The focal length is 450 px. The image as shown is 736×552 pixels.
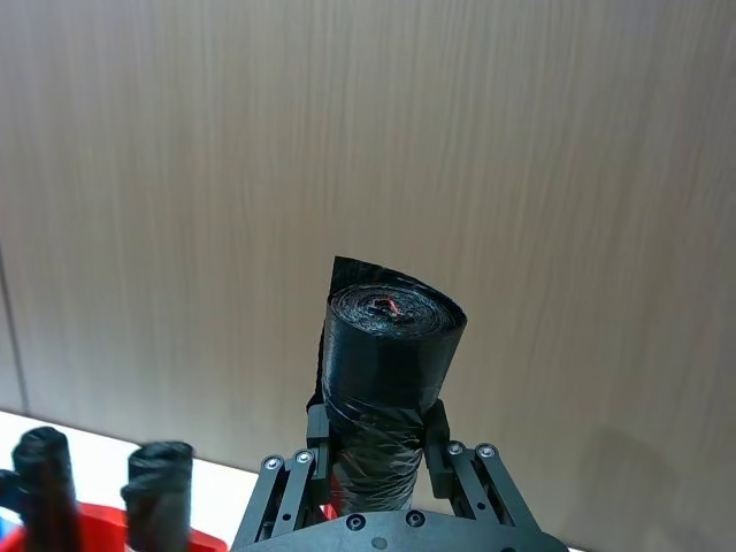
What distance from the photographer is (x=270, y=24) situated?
0.402 m

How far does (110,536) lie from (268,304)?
247mm

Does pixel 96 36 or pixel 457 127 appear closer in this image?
pixel 457 127

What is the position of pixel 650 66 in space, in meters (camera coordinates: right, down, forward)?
(0.217, -0.161, 0.342)

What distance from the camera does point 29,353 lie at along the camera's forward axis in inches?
23.10

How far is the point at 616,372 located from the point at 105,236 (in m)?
0.550

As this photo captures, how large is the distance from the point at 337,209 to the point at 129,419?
397mm

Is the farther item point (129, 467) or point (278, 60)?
point (278, 60)

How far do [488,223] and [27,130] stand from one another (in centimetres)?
50.3

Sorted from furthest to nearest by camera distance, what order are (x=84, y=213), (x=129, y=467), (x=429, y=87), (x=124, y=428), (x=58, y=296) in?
(x=124, y=428) > (x=58, y=296) > (x=84, y=213) > (x=429, y=87) > (x=129, y=467)

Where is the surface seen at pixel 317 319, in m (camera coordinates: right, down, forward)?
(-0.050, 0.044, 0.473)

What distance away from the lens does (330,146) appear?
0.420 m

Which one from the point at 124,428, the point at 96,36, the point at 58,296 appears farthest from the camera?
the point at 124,428

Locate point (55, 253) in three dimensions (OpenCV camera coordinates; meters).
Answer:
(-0.367, -0.027, 0.531)

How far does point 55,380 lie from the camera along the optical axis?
0.589 metres

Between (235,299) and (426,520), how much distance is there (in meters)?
0.416

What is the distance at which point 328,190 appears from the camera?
43.2 centimetres

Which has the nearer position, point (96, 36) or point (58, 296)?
point (96, 36)

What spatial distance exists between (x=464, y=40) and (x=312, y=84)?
136mm

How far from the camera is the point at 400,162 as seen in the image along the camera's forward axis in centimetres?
40.8

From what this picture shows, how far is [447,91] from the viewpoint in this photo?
0.382 metres

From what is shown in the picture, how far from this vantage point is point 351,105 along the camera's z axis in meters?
0.405

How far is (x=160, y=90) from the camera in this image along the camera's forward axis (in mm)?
444
